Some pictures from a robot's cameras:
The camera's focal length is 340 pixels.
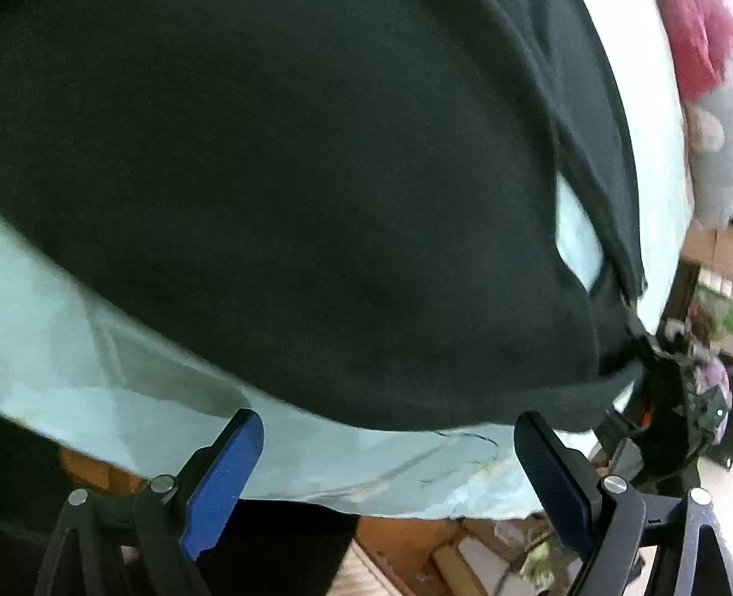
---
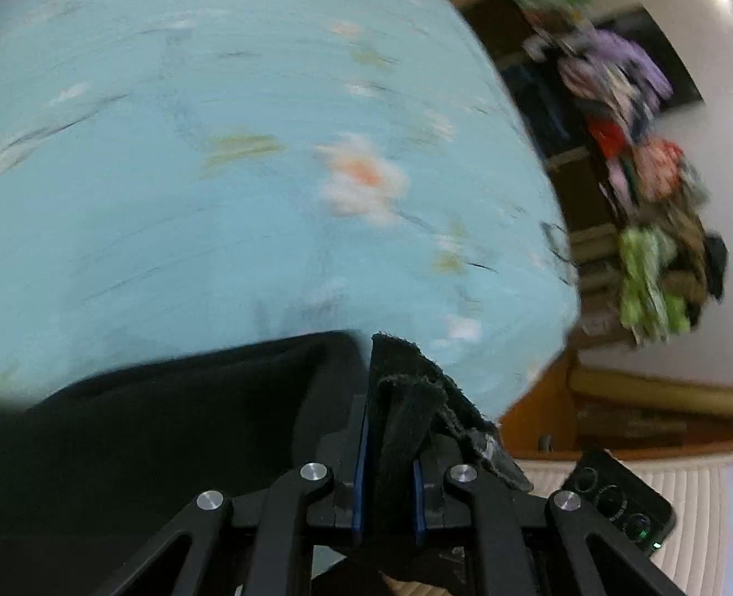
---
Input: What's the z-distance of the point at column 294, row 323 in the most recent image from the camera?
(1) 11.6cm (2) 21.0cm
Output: (2)
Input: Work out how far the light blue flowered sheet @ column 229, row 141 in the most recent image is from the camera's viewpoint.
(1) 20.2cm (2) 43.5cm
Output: (1)
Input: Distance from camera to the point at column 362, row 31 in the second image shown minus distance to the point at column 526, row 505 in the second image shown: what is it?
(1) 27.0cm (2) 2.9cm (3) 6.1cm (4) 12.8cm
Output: (1)
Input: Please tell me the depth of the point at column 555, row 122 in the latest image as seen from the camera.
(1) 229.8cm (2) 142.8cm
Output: (2)
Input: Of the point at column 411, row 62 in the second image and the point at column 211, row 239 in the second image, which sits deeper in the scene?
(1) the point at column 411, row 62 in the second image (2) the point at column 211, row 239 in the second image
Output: (1)
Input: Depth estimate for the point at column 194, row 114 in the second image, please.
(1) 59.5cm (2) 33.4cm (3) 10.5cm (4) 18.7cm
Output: (4)
